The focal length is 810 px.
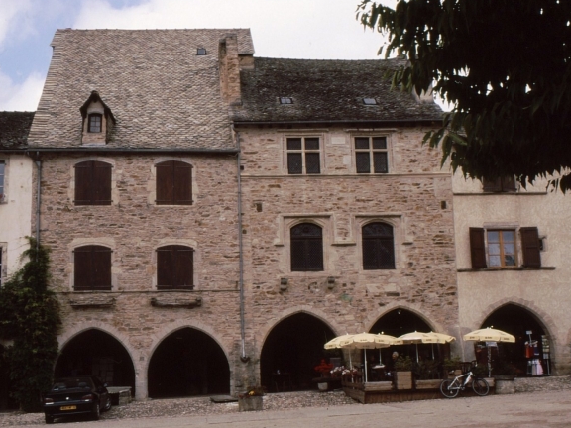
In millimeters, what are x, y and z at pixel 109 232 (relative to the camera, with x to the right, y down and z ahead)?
(-5280, 550, 24267)

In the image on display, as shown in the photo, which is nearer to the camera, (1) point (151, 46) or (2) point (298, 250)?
(2) point (298, 250)

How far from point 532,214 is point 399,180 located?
4414 millimetres

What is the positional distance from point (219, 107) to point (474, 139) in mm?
19649

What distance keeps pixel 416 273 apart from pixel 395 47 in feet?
58.3

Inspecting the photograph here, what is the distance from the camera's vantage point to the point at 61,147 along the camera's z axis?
24.4 metres

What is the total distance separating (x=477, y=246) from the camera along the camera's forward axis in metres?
25.1

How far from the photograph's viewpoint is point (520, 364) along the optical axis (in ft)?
86.8

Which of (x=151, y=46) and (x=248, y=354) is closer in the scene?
(x=248, y=354)

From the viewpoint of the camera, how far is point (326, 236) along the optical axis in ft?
81.8

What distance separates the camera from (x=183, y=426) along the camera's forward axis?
1609 centimetres

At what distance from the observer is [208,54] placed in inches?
1186

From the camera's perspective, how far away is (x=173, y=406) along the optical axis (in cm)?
2129

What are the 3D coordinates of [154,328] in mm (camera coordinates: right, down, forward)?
(-3865, 3369, 23795)

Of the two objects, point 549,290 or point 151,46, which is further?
point 151,46

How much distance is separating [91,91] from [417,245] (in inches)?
463

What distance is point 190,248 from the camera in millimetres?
24451

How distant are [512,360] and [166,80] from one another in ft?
50.0

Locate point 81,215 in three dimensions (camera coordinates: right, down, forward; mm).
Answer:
(-6113, 44, 24272)

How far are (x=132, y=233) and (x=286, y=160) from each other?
17.3ft

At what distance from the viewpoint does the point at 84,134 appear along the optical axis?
2477cm
